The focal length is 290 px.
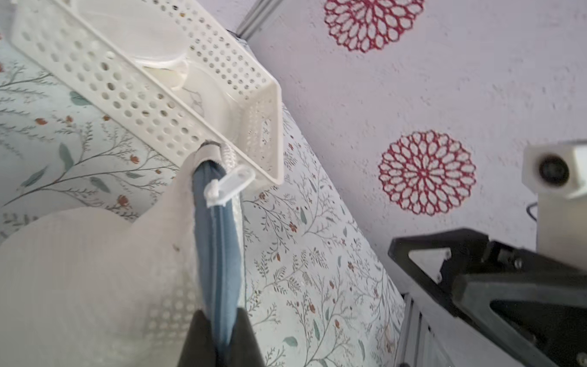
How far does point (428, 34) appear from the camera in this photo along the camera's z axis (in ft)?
2.13

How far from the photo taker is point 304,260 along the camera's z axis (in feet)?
1.53

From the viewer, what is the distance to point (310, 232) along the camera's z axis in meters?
0.52

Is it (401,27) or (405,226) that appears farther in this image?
(405,226)

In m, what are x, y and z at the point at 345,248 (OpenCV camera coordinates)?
(0.087, 0.111, 0.591)

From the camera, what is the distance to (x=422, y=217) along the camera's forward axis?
72.4 centimetres

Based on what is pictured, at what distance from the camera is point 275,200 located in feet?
1.56

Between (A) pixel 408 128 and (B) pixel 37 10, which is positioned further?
(A) pixel 408 128

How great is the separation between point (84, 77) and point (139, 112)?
0.06 meters

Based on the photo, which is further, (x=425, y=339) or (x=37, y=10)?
(x=425, y=339)

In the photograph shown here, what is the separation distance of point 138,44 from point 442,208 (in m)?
0.66

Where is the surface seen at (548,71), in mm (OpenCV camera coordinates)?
(421, -185, 601)

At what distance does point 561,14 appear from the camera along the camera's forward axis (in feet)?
1.90

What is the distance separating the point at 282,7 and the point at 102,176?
674 millimetres

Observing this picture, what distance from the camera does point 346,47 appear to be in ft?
2.33

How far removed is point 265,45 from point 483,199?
591 mm

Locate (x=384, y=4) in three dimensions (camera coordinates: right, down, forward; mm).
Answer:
(187, -366, 665)

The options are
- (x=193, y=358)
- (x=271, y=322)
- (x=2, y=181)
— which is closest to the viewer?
(x=193, y=358)

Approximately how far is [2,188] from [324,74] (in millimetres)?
686

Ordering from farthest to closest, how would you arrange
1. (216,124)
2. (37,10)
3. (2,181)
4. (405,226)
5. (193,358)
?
1. (405,226)
2. (216,124)
3. (37,10)
4. (2,181)
5. (193,358)

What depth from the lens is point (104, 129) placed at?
0.877ft

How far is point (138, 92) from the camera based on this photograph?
275 millimetres

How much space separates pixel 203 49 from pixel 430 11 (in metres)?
0.47
